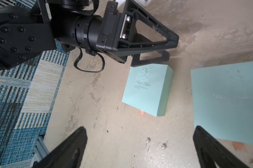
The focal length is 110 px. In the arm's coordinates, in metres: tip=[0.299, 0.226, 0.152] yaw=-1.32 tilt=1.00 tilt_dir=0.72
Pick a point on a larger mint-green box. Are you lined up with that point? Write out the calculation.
Larger mint-green box: pixel (242, 100)
Going straight down, the gripper lands at: (183, 127)
Error right in the picture ≈ 0.086 m
Error up in the picture ≈ 0.034 m
Picture right, in the arm's axes = (cos(yaw), sin(yaw)) = (cos(-1.32), sin(-1.32)) = (0.248, -0.969)
Picture up, in the arm's axes = (-sin(yaw), cos(yaw)) = (0.969, 0.248)
Move = error right × picture right + error up × picture up = 0.086 × (0.248, -0.969) + 0.034 × (0.969, 0.248) = (0.054, -0.075) m
New position = tip + move = (0.299, 0.226) + (0.054, -0.075) = (0.353, 0.151) m
Length of the move = √(0.054² + (-0.075)²) = 0.092 m
Lined up (within 0.02 m)? 0.092 ≥ 0.02, so no
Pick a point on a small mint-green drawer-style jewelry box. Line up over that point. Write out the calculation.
Small mint-green drawer-style jewelry box: pixel (148, 91)
Going straight down, the gripper lands at: (183, 127)
Error right in the picture ≈ -0.054 m
Error up in the picture ≈ 0.061 m
Picture right, in the arm's axes = (cos(yaw), sin(yaw)) = (cos(-1.32), sin(-1.32)) = (0.248, -0.969)
Picture up, in the arm's axes = (-sin(yaw), cos(yaw)) = (0.969, 0.248)
Move = error right × picture right + error up × picture up = -0.054 × (0.248, -0.969) + 0.061 × (0.969, 0.248) = (0.046, 0.067) m
New position = tip + move = (0.299, 0.226) + (0.046, 0.067) = (0.345, 0.293) m
Length of the move = √(0.046² + 0.067²) = 0.081 m
Already lined up (within 0.02 m)? 0.081 ≥ 0.02, so no
